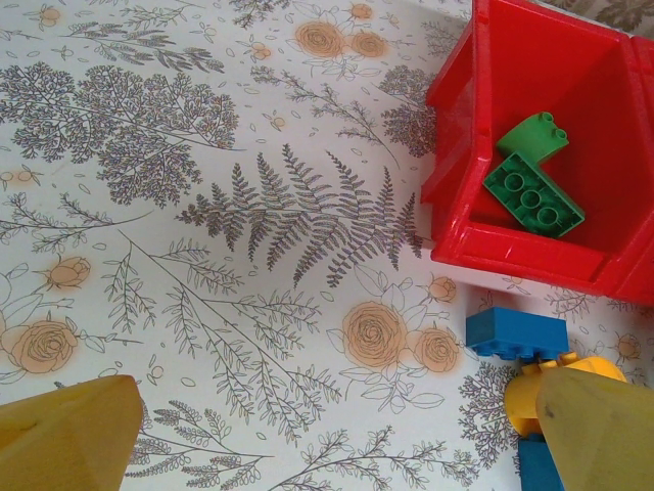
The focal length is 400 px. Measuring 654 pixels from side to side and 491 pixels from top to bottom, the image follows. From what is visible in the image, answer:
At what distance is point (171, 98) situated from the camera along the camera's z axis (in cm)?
27.2

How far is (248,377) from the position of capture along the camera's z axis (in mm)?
216

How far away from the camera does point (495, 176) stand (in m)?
0.282

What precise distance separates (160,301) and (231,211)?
6.8 cm

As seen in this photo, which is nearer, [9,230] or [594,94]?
[9,230]

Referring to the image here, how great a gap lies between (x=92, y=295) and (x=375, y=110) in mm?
229

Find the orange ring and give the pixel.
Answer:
(521, 400)

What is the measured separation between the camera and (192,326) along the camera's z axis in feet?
0.721

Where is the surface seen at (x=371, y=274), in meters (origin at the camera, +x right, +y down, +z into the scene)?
(0.026, 0.018, 0.254)

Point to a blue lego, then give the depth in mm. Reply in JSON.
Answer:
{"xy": [516, 333], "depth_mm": 224}

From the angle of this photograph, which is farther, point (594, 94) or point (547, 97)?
point (547, 97)

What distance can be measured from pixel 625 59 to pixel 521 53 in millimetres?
66

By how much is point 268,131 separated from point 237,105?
2.9 centimetres

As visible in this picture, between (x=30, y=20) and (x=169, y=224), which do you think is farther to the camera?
(x=30, y=20)

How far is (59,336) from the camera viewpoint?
204mm

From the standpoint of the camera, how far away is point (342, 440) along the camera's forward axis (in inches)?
8.43

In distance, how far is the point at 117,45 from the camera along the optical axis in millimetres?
279

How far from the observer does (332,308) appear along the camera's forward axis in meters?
0.240

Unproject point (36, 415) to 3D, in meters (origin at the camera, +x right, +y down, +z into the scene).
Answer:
(-0.054, 0.031, 0.072)
